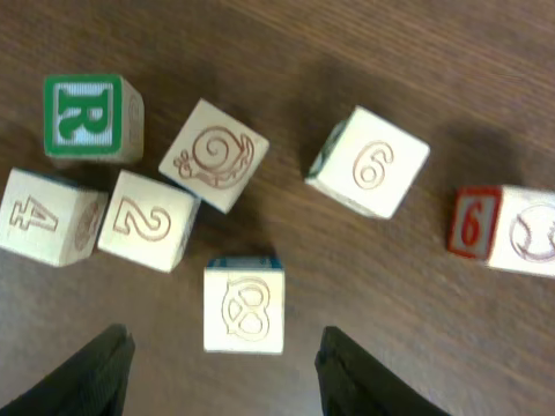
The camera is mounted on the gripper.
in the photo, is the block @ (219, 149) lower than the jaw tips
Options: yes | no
no
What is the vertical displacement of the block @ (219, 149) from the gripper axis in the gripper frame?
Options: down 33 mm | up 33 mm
up 33 mm
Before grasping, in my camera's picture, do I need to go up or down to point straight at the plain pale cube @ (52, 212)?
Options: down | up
up
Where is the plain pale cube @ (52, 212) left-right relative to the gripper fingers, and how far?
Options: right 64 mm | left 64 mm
left 64 mm
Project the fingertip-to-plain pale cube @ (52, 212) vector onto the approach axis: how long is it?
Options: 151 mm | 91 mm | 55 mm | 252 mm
55 mm
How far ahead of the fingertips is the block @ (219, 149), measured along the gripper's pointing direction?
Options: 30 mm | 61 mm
61 mm
